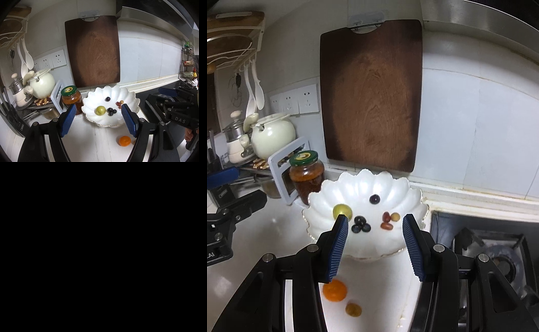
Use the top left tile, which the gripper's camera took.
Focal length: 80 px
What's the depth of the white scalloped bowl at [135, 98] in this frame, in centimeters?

36.3 centimeters

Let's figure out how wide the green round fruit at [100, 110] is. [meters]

0.053 meters

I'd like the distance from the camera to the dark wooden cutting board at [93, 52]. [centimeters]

36.2 centimeters

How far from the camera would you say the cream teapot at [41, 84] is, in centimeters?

28.4 centimeters

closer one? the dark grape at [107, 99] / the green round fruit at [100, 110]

the green round fruit

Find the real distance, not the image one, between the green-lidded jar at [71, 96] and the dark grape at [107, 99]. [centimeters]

20.7 centimeters

